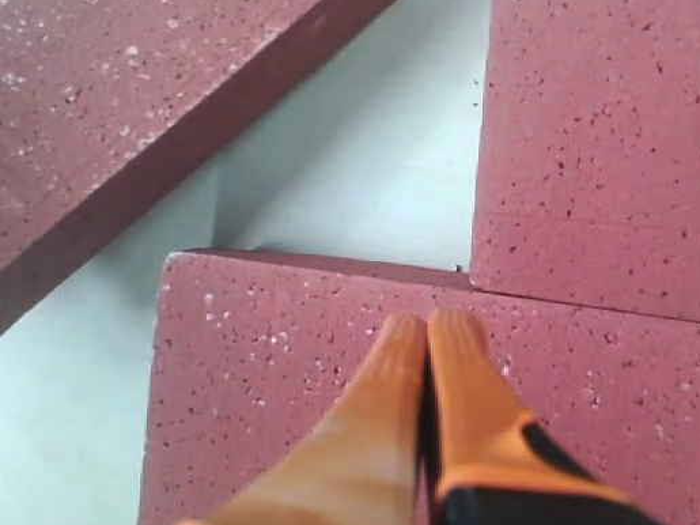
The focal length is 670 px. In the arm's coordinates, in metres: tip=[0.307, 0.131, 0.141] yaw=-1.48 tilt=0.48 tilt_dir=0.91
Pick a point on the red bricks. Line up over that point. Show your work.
Red bricks: pixel (680, 117)
Where the gripper would land: (540, 273)
Error right in the picture ≈ 0.041 m
Error up in the picture ≈ 0.051 m
Picture right, in the arm's axes = (cos(yaw), sin(yaw)) = (cos(-1.48), sin(-1.48)) = (0.091, -0.996)
Picture up, in the arm's axes = (-sin(yaw), cos(yaw)) = (0.996, 0.091)
Move = error right * picture right + error up * picture up = 0.041 * (0.091, -0.996) + 0.051 * (0.996, 0.091) = (0.055, -0.036) m
New position = tip + move = (0.307, 0.131) + (0.055, -0.036) = (0.362, 0.095) m
Length of the move = sqrt(0.055^2 + (-0.036)^2) = 0.066 m
Lined up before moving (within 0.02 m)? 0.066 >= 0.02, so no
